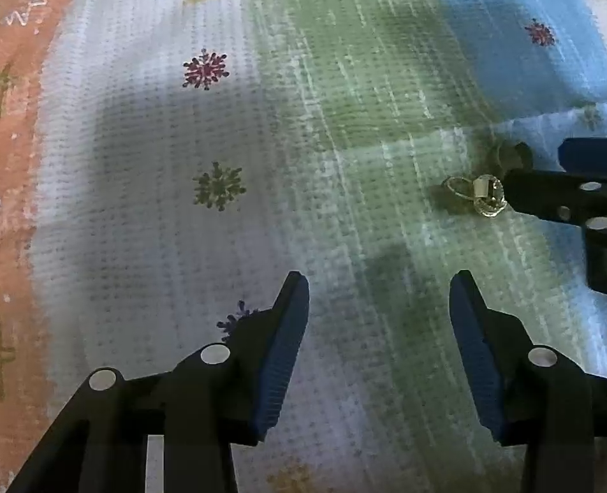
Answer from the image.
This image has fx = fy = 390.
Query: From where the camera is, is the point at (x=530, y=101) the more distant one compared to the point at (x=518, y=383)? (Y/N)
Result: Y
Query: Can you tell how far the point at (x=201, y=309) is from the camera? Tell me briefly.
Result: Around 14.1 centimeters.
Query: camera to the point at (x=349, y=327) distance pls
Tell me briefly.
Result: I'd estimate 14.2 centimeters.
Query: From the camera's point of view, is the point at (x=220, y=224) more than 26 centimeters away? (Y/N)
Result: N
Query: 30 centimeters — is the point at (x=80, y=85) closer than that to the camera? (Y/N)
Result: Y
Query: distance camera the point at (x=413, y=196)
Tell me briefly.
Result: About 15.3 centimeters from the camera.
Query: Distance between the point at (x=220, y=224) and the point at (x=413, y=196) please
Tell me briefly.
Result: 7.7 centimeters
